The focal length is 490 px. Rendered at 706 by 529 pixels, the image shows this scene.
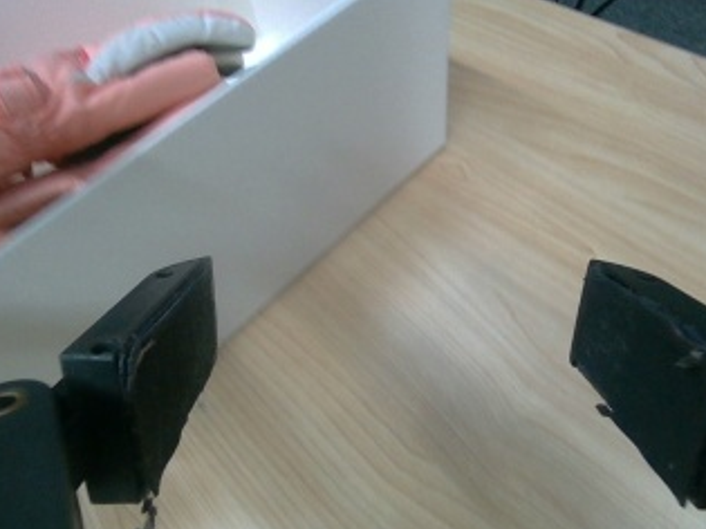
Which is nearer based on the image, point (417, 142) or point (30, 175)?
point (30, 175)

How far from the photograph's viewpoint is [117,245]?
7.55 inches

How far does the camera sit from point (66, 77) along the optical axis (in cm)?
24.0

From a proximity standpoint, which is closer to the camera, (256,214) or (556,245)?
(256,214)

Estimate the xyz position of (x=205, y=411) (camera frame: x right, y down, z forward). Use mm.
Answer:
(-82, 82, 268)

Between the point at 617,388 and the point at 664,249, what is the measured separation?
0.240 m

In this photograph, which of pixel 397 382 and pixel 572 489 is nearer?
pixel 572 489

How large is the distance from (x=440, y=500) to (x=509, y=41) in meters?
0.344

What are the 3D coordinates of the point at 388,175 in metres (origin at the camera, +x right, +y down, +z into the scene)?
(0.023, -0.056, 0.311)

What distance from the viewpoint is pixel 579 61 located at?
1.209 ft

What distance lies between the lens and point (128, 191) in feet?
0.596

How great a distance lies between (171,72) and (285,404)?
0.641 feet

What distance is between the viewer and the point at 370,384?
26.4cm

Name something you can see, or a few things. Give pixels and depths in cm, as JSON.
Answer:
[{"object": "box", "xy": [256, 166], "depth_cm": 22.2}, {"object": "glove", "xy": [63, 104], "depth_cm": 23.7}]

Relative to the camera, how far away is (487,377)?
257mm

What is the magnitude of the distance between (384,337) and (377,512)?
0.295 ft

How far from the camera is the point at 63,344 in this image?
201mm

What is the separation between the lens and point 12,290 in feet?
0.558
